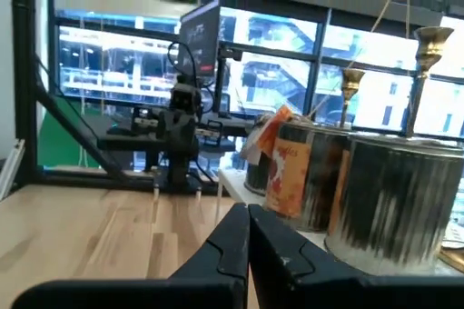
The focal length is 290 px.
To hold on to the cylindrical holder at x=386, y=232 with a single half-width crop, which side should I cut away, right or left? left
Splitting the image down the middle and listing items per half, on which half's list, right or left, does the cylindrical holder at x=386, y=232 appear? right
